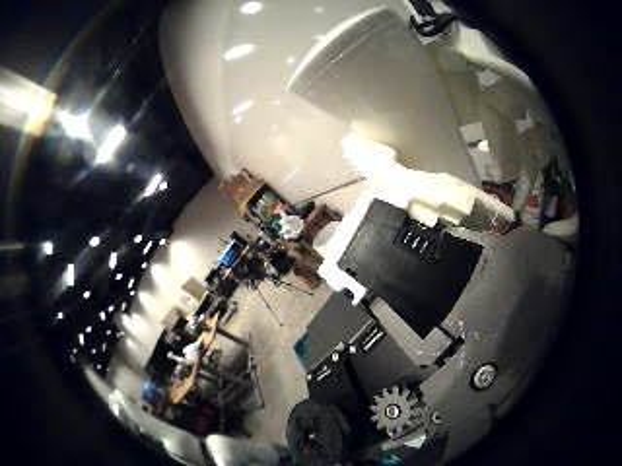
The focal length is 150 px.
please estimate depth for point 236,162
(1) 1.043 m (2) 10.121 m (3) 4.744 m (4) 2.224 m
(4) 2.224 m
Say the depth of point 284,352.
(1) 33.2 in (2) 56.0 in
(2) 56.0 in
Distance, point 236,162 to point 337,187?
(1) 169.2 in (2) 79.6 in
(2) 79.6 in
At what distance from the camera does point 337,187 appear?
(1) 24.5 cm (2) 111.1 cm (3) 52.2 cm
(2) 111.1 cm
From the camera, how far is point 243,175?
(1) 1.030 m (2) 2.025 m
(2) 2.025 m
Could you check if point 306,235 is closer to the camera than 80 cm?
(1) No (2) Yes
(1) No
